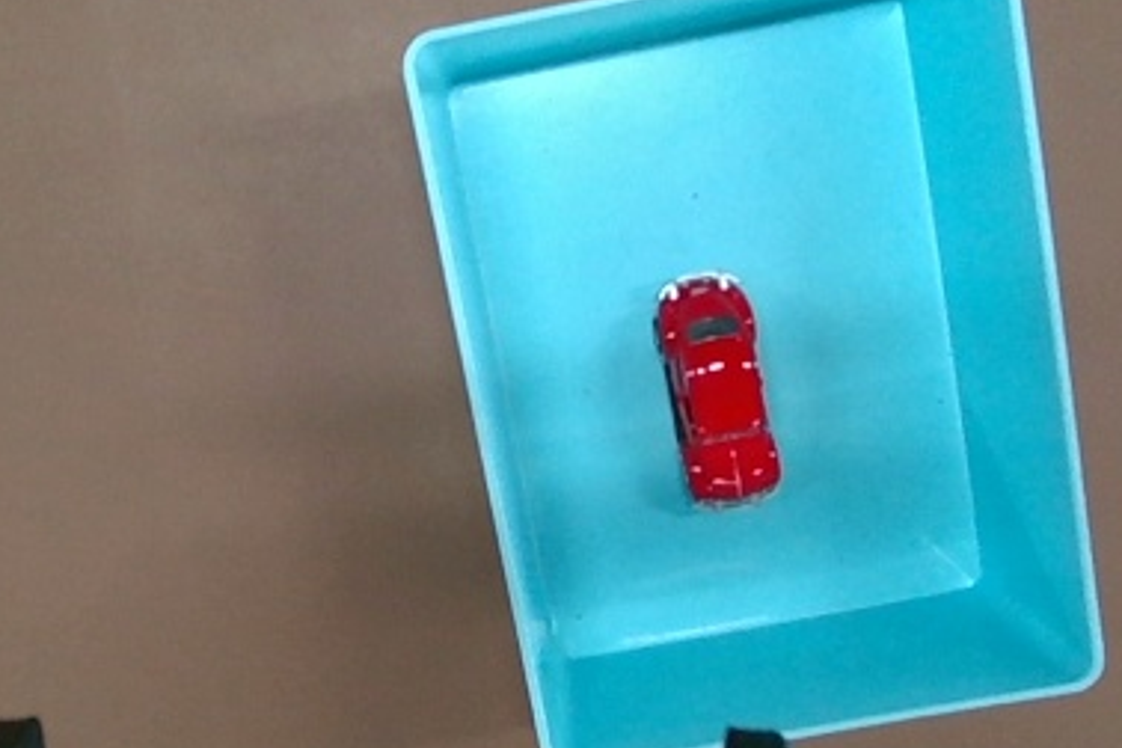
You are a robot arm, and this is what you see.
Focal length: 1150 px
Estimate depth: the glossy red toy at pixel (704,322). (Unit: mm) 533
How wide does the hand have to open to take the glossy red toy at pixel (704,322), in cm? 4.2
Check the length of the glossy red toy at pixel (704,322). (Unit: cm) 11.0
